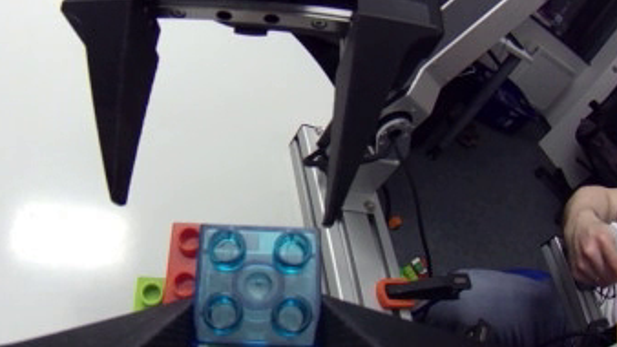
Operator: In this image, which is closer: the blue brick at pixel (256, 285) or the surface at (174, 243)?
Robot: The blue brick at pixel (256, 285).
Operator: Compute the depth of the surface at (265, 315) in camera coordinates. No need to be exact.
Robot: Looks like 9cm.
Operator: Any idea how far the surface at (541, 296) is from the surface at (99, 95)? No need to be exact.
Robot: I'd say 85cm.
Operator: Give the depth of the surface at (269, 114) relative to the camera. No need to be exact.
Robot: Looks like 53cm.
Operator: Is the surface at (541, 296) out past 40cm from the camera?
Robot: yes
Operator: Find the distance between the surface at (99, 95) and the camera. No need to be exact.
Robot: Maybe 13cm.
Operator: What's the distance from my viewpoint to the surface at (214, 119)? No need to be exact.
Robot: Somewhere near 48cm.
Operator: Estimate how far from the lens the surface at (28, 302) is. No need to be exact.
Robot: Around 26cm.
